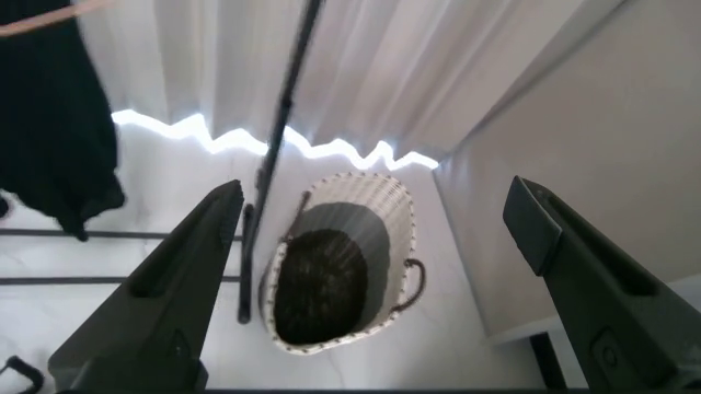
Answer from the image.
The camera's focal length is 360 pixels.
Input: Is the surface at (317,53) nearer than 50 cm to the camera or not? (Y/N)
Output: N
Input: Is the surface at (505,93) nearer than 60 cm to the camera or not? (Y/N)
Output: N
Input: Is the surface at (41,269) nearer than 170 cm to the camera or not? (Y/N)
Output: Y
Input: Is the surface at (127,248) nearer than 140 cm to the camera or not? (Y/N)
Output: Y
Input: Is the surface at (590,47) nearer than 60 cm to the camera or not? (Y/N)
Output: N
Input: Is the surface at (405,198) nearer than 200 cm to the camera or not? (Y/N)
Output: Y
